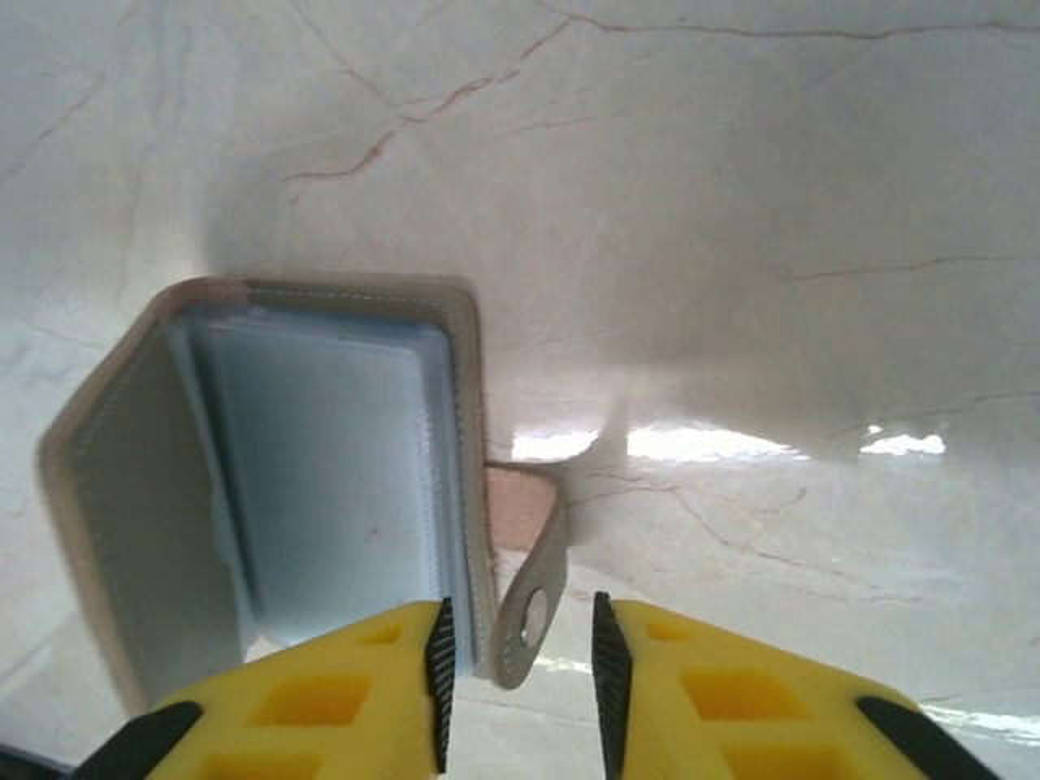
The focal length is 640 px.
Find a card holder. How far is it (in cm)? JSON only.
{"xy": [268, 472], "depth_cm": 15.0}
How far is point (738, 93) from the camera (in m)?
0.097
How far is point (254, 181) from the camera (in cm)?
13.9
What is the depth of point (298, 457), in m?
0.146
